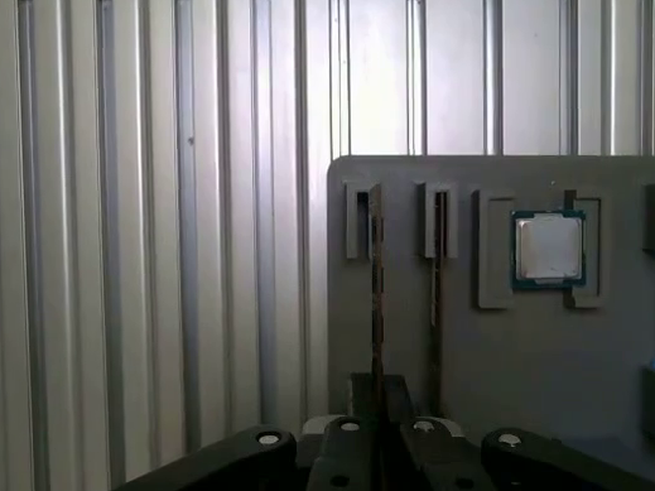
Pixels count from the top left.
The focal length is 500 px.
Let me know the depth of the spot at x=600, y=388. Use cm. From where the picture was taken, the spot at x=600, y=388 is about 24.9 centimetres away.
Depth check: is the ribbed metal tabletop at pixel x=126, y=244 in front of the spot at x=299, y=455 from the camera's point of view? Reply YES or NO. NO.
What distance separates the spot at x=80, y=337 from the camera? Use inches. The camera is separated from the spot at x=80, y=337 by 10.2 inches.
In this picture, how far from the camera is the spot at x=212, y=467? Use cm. From the lens, the spot at x=212, y=467 is about 9.4 centimetres away.
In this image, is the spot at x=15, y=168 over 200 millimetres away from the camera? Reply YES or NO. YES.
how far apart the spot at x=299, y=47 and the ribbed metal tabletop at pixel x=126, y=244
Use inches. From the spot at x=299, y=47 to the ribbed metal tabletop at pixel x=126, y=244 it is 5.3 inches.
